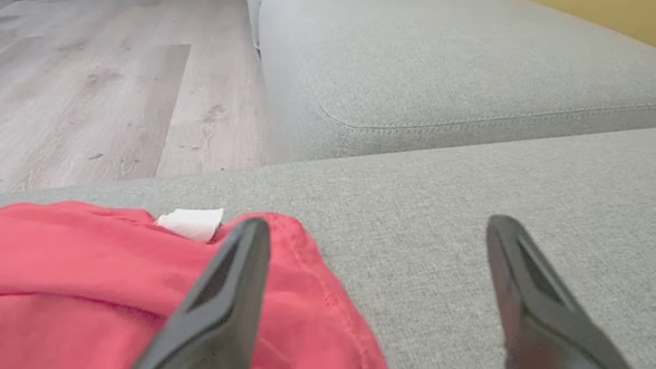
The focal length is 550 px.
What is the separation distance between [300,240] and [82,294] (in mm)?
110

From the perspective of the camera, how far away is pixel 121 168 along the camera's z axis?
124.7 centimetres

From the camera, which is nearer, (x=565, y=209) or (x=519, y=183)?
(x=565, y=209)

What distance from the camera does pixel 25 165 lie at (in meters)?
1.278

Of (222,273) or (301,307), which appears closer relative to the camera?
(222,273)

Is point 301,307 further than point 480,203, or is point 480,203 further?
point 480,203

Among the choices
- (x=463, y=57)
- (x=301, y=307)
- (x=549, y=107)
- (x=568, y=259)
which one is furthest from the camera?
(x=463, y=57)

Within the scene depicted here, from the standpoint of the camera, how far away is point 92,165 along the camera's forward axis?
1.264 metres

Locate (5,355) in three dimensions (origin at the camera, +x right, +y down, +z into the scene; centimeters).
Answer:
(-9.1, 4.8, 15.9)

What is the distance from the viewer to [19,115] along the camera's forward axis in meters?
1.567

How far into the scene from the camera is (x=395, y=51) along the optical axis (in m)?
0.690

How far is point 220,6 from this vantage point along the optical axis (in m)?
2.970

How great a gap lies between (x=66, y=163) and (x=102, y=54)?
3.280ft

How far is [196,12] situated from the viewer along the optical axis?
281.9cm

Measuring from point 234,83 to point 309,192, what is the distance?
148.2cm

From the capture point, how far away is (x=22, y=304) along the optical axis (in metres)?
0.166

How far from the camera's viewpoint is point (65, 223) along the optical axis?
21.3 centimetres

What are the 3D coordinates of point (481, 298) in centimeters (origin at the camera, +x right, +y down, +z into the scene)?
(6.8, 5.1, 23.6)

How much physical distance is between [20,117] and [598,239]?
5.326ft

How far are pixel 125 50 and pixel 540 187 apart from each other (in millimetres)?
2105

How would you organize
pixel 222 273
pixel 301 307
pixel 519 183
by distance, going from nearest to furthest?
pixel 222 273
pixel 301 307
pixel 519 183

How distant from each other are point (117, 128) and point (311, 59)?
87.4cm

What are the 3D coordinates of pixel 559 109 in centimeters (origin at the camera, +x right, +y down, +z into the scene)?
(25.3, -8.2, 57.5)
